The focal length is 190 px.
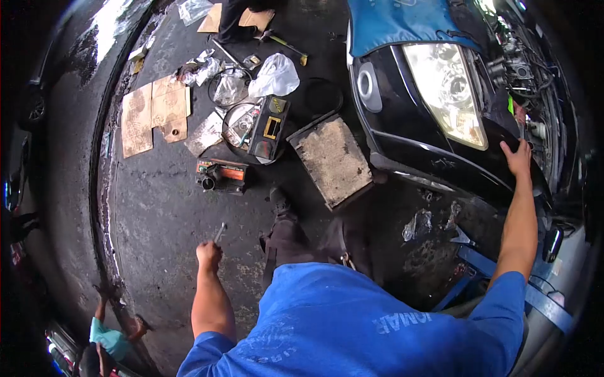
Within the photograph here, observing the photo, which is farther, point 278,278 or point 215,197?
point 215,197

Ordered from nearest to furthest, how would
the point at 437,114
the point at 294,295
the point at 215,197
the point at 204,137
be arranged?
the point at 294,295
the point at 437,114
the point at 204,137
the point at 215,197

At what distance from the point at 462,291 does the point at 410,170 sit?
85.75 inches

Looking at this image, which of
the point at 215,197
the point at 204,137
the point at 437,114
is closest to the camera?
the point at 437,114

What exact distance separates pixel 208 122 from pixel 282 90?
0.523m

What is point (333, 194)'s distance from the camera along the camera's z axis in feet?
3.619

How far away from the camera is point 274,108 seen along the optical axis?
3.254 feet

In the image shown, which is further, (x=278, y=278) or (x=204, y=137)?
(x=204, y=137)

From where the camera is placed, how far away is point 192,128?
107.5 centimetres

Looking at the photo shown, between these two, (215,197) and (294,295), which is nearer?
(294,295)

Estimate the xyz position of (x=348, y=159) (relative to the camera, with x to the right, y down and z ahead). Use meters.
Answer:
(0.266, -0.221, 1.090)

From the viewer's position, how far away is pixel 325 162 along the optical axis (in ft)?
3.496

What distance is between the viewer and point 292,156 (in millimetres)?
1392

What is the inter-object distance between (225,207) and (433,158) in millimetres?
1264

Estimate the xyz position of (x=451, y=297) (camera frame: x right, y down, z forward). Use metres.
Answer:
(1.858, 1.242, 1.620)

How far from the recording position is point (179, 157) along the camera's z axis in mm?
1112

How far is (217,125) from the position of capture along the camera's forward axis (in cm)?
110.6

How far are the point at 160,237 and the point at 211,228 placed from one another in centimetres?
51.4

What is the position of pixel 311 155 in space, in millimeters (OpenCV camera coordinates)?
(49, -228, 1044)

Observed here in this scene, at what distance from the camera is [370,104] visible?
607 millimetres

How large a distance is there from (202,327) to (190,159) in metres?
1.123

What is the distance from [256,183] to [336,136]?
0.592 m

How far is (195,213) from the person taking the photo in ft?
4.018
